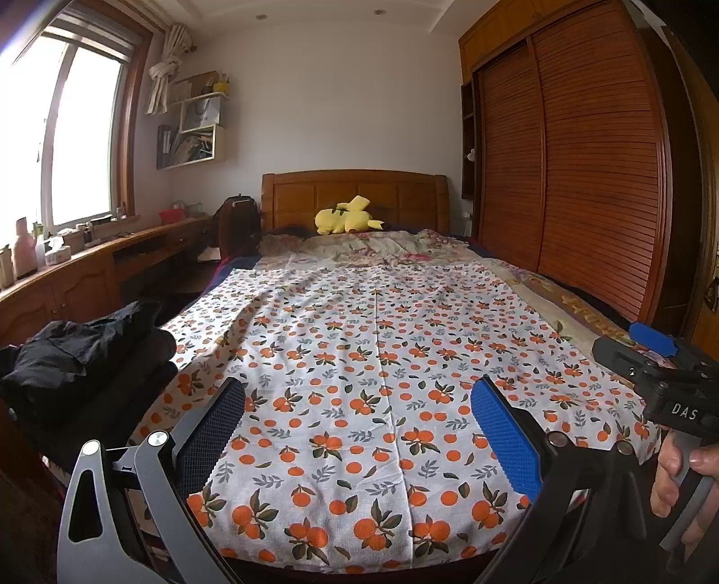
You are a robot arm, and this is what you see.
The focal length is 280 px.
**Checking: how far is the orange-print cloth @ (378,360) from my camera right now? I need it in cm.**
59.3 cm.

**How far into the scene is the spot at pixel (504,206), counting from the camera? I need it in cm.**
146.5 cm.

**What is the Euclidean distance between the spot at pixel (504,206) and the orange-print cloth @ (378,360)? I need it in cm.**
142.1 cm.

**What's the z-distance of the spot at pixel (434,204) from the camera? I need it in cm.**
208.6 cm.

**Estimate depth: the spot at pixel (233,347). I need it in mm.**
615 mm.

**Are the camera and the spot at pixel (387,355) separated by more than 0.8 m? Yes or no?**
No.

